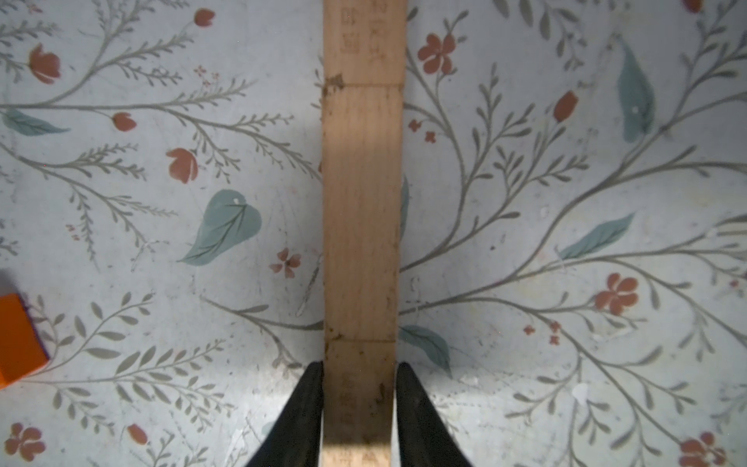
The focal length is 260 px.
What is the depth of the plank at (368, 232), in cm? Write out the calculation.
True size ≈ 2.4 cm
Edge pixels: (323, 232), (399, 233)
Apparent size = √((399 − 323)² + (233 − 232)²) = 76 px
Distance from the camera = focal length × true size / apparent size = 260 × 2.4 / 76 = 8.2 cm
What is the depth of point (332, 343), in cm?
8.7
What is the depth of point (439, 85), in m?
0.091
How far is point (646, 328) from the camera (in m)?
0.101
